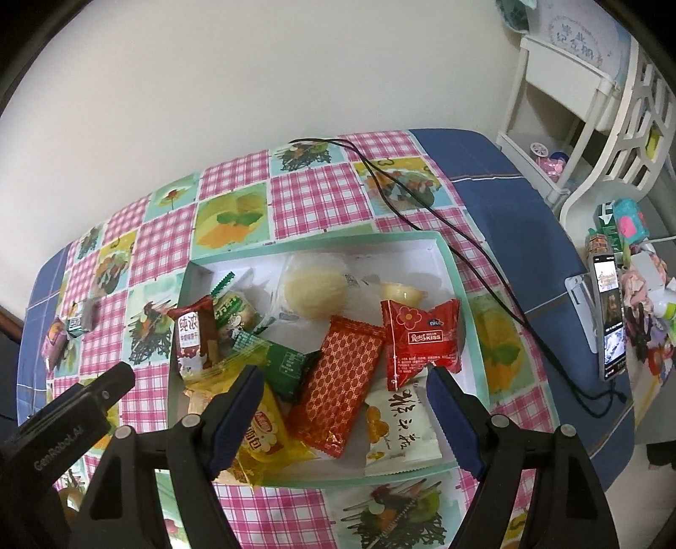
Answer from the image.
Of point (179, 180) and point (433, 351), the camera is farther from point (179, 180).
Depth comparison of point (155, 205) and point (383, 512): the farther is point (155, 205).
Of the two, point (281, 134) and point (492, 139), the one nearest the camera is point (281, 134).
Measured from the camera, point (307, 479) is 0.188 meters away.
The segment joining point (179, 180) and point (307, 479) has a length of 0.508 meters.
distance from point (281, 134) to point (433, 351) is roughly 0.421 meters
